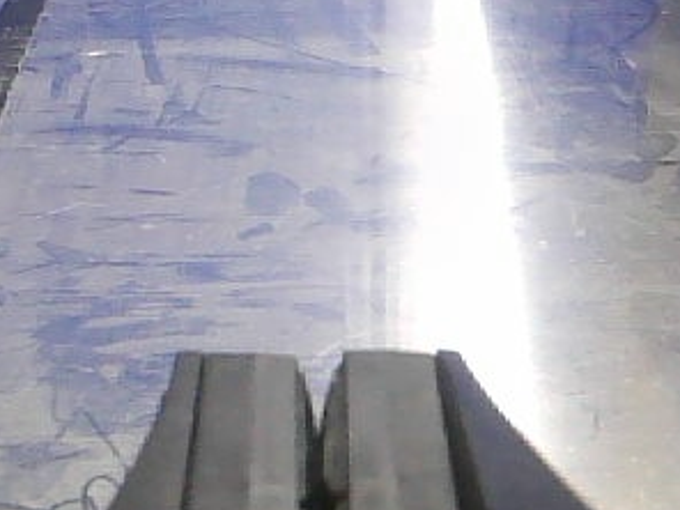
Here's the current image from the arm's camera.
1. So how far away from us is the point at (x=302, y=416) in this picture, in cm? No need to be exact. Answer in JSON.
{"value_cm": 10}
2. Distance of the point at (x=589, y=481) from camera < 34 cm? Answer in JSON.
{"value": true}
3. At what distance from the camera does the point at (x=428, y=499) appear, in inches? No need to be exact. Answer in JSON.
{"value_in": 4}
